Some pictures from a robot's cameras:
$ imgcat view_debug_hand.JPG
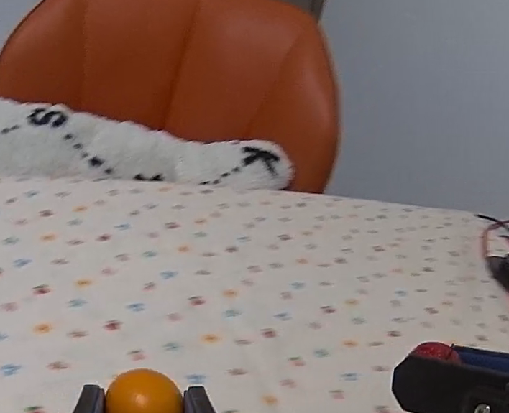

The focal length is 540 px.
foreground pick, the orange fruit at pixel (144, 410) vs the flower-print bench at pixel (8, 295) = the orange fruit
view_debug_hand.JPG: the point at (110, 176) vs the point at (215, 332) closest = the point at (215, 332)
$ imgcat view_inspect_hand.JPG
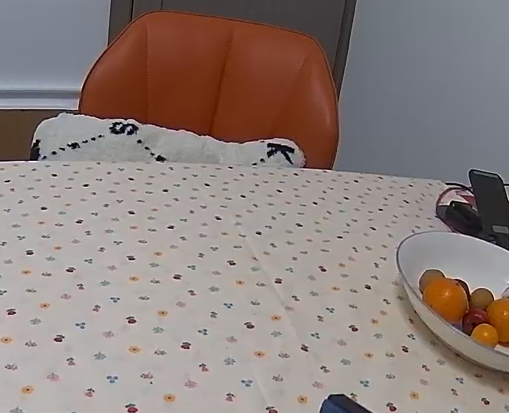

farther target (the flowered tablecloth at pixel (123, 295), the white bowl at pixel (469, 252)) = the white bowl
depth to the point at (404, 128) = 1.679 m
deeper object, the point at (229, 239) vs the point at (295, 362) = the point at (229, 239)
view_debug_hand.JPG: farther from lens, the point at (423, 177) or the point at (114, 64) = the point at (423, 177)
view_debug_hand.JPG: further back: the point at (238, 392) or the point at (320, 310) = the point at (320, 310)
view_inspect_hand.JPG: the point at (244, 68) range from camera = 0.999 m
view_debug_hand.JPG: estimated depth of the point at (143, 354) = 0.254 m
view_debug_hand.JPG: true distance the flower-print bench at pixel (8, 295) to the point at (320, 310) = 0.190 m
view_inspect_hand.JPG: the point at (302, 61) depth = 0.968 m
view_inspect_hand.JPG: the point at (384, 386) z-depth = 0.367 m
